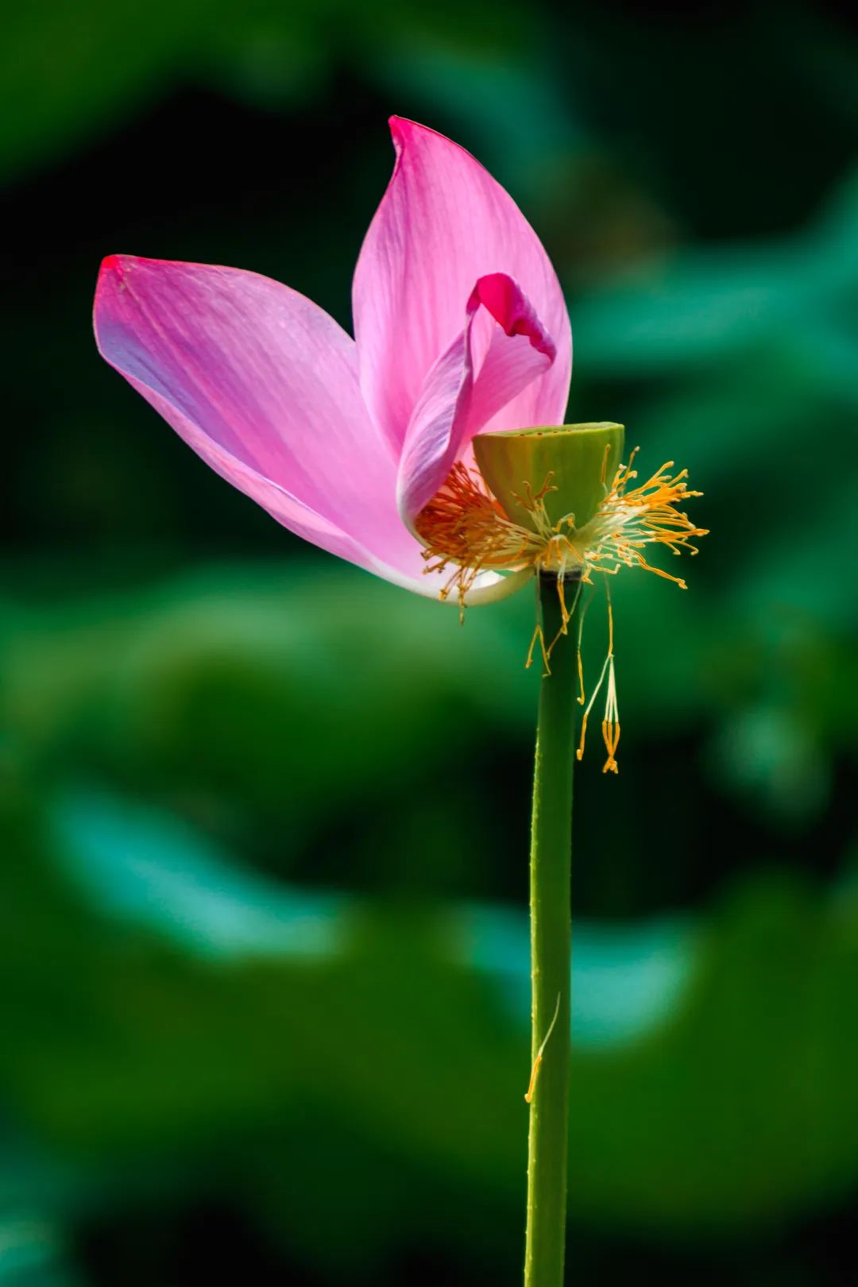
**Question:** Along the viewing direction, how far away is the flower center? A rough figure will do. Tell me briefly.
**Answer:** Somewhere near 48 centimetres.

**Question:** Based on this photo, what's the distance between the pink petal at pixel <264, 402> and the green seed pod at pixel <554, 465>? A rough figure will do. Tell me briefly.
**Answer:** Somewhere around 7 centimetres.

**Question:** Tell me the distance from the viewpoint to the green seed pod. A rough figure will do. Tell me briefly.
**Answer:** Roughly 48 centimetres from the viewpoint.

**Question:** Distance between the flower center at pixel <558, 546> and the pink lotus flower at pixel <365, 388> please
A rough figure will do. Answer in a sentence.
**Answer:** It's about 6 centimetres.

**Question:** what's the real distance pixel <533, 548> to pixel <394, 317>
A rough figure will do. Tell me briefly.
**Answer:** Close to 6 centimetres.

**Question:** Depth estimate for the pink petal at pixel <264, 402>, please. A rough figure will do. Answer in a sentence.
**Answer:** That's 50 centimetres.

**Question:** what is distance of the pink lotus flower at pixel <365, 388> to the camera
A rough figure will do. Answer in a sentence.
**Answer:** I'd say 50 centimetres.

